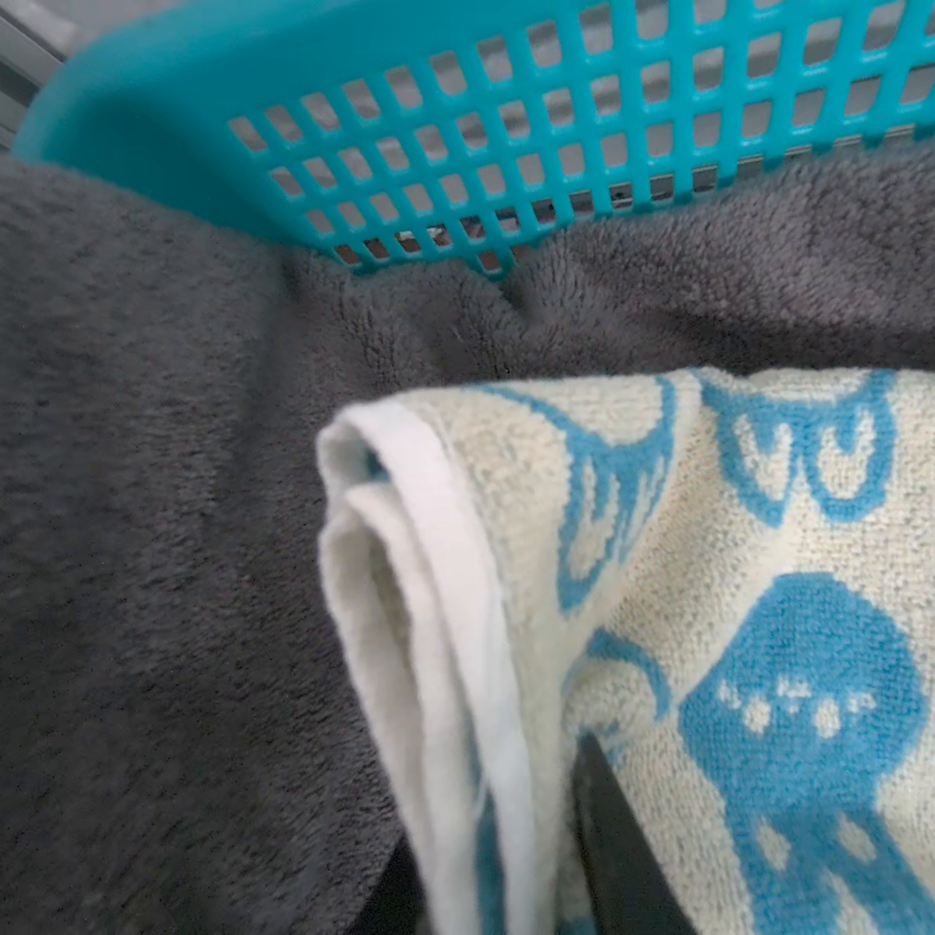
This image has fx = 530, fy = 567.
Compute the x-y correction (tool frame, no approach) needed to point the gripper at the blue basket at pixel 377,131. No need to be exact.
0.03 m to the left and 0.10 m up.
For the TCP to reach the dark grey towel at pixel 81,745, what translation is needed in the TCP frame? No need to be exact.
0.07 m to the left, 0.01 m up and 0.00 m back.
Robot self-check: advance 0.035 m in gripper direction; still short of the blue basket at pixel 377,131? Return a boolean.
True
